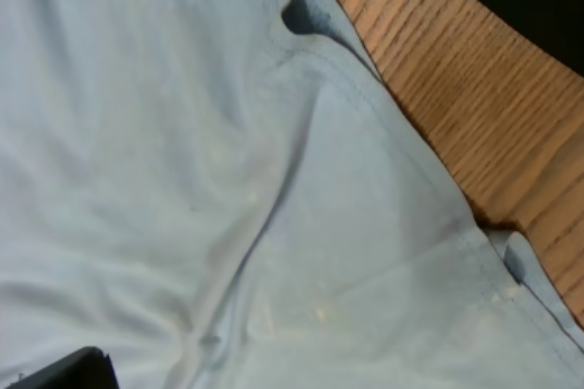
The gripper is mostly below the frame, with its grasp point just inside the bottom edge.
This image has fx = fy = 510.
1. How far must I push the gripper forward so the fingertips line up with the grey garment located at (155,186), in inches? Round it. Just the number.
6
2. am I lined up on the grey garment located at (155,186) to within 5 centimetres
No
